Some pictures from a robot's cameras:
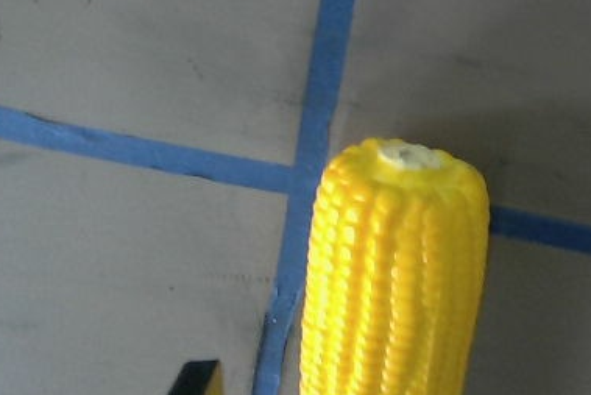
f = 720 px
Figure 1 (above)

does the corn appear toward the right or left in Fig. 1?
right
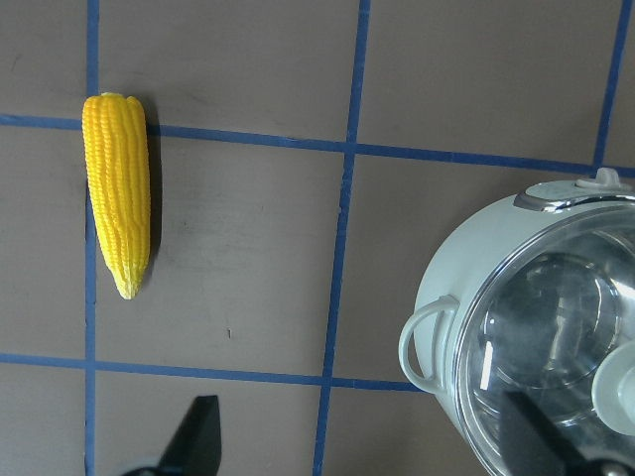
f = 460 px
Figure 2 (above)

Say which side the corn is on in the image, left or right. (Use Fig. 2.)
left
